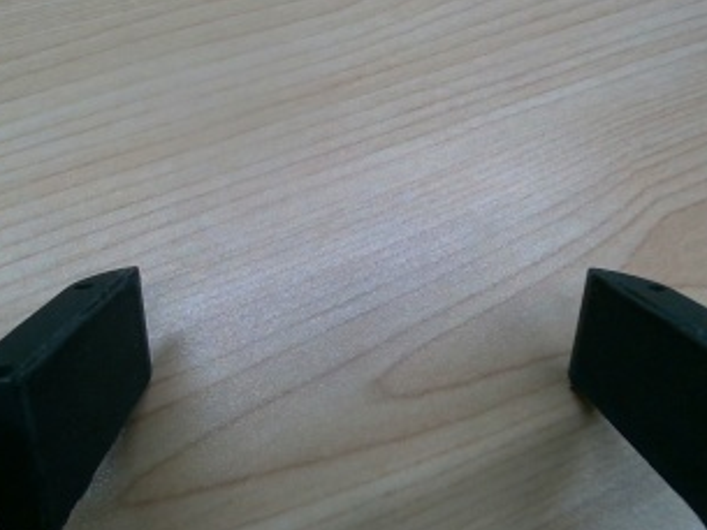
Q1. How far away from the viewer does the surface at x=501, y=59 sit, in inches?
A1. 5.8 in

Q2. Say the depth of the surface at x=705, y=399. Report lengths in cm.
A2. 6.8 cm

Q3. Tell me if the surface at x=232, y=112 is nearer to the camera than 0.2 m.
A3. Yes

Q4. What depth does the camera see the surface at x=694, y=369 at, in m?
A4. 0.069 m

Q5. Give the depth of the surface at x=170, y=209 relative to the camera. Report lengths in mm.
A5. 118 mm

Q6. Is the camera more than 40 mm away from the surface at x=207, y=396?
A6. Yes

